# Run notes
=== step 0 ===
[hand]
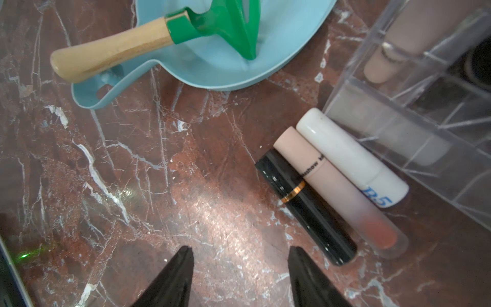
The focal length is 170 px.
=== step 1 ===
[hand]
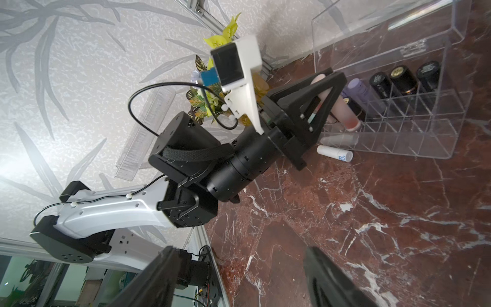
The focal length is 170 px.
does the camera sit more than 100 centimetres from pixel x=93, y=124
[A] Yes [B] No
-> [B]
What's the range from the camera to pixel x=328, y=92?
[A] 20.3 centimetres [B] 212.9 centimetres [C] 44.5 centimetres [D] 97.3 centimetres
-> [A]
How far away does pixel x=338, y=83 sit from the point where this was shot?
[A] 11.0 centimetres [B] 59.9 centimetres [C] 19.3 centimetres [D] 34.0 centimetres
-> [C]
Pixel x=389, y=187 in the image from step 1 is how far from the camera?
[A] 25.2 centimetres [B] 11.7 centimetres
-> [A]
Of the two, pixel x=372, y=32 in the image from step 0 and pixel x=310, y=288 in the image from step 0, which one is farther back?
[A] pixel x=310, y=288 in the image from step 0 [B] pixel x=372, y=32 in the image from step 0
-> [B]
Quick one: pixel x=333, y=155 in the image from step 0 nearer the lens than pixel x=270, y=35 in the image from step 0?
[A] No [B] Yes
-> [B]
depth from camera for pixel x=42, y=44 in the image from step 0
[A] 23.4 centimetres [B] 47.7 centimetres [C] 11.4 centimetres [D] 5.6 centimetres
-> [A]
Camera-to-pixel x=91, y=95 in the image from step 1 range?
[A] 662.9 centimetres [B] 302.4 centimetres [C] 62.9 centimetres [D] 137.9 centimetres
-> [C]
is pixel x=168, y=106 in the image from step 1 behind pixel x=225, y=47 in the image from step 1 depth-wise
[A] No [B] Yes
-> [B]
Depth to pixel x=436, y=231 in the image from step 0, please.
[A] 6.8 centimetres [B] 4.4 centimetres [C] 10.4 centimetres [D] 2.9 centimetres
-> [C]
